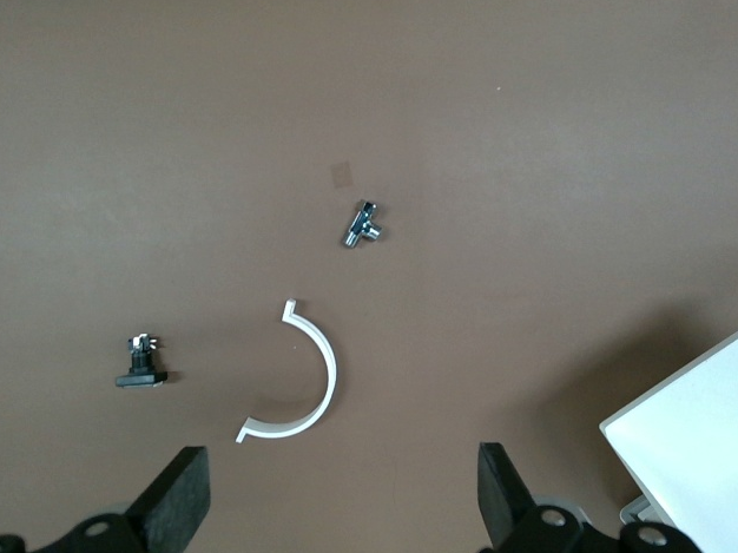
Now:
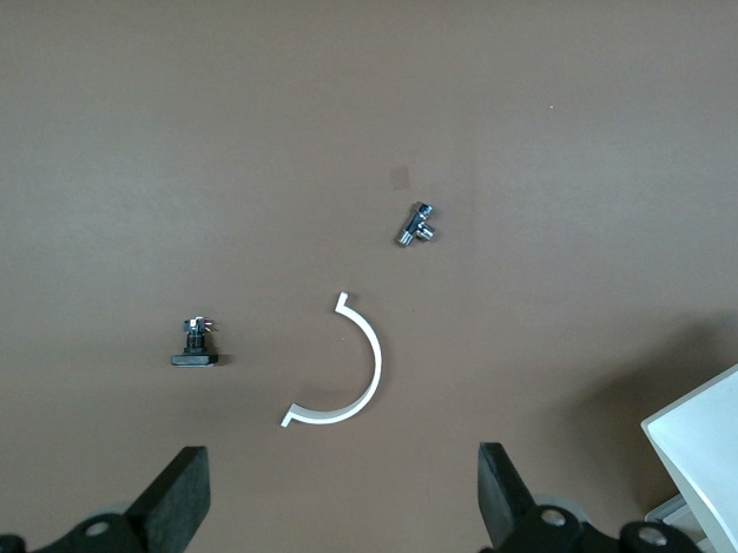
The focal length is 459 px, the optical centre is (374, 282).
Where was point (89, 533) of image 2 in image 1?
on the gripper
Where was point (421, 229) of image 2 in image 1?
[366, 228]
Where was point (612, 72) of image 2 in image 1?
[561, 48]
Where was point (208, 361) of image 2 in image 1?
[154, 380]
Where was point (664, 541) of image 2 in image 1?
on the gripper
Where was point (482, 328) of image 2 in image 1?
[439, 328]
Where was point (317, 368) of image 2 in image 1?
[270, 380]
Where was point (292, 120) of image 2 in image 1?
[224, 121]
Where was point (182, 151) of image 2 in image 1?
[110, 161]
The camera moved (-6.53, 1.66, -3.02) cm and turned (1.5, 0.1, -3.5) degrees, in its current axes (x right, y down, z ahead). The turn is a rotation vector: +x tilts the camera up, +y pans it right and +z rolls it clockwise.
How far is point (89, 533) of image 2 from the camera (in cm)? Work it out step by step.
Match in image 1: it moves with the camera, so can't triangulate
Depth by eye ~ 10.1 cm
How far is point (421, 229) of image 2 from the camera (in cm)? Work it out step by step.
Match in image 1: (366, 228)
Lens distortion: small
Corrected for the turn = (366, 228) rotated by (-1.5, -0.1, 3.5) degrees = (368, 240)
Shift in x = 368 - 421 = -53 px
Pixels from centre = 368 - 374 = -6 px
Depth = (focal length * move right - pixels from centre * move ahead) / shift = (459 * (-6.53) - (-6) * (-3.02)) / (-53) = (-2997.27 - 18.12) / (-53) = -3015.39 / (-53) = 56.9 cm
